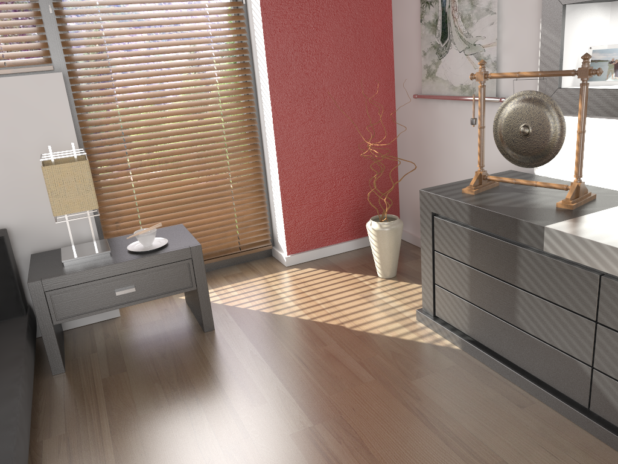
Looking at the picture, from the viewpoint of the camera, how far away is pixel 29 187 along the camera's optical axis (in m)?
2.43

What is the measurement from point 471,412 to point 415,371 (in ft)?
0.96

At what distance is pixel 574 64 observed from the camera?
215 centimetres

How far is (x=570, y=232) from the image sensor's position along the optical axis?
1.58m

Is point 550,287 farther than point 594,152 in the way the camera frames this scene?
No

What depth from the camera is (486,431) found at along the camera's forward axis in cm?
169

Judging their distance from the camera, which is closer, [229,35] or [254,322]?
[254,322]

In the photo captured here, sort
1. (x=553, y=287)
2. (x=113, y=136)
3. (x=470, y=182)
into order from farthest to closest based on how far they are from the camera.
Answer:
(x=113, y=136) > (x=470, y=182) > (x=553, y=287)

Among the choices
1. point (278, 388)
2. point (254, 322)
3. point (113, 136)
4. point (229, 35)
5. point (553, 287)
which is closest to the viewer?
point (553, 287)

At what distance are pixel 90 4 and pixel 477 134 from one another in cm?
199

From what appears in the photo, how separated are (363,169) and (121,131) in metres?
1.39

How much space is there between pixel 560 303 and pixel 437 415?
54cm

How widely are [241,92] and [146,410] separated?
1.79 metres

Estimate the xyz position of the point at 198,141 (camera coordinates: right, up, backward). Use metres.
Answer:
(-0.61, 0.51, -2.98)

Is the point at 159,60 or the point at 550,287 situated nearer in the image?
the point at 550,287

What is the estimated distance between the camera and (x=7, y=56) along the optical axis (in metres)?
2.50

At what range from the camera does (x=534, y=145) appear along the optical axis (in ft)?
6.26

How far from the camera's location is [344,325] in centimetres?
243

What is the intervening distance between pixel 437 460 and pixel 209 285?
1.75m

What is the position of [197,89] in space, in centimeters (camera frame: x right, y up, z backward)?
(-61, 77, -290)

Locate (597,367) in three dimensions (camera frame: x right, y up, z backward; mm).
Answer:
(854, -402, -1586)

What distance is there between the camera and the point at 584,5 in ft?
6.88

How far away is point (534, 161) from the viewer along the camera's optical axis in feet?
6.34
